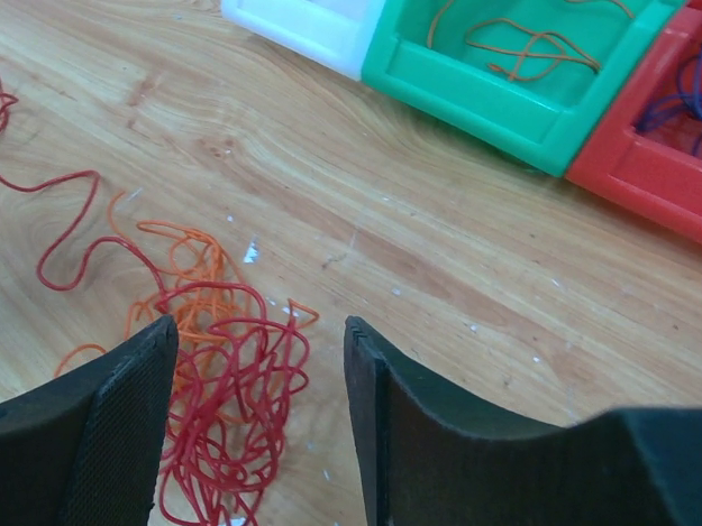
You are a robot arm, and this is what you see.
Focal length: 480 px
(1) If the gripper is at the image centre, which way, left or right, must it move in the image to get away from the green plastic bin at x=535, y=118?
Solution: Left.
(2) A hand reaching in from which edge of the photo is more likely to knock the red plastic bin at x=661, y=182, right or left?
Solution: Right.
(3) Is the claim 'the red plastic bin at x=661, y=182 is not on the right side of the photo' correct?
Solution: No.
